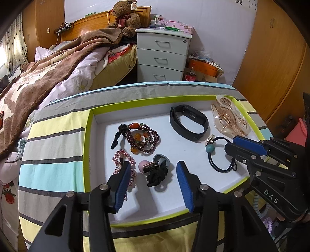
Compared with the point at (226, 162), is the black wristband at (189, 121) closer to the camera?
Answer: nope
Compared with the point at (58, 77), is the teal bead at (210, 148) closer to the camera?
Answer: yep
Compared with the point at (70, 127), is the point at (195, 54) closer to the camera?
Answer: nope
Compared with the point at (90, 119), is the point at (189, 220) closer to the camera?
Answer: yep
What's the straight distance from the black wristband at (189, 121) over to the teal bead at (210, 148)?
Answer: 6 centimeters
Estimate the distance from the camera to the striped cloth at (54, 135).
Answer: 16 centimeters
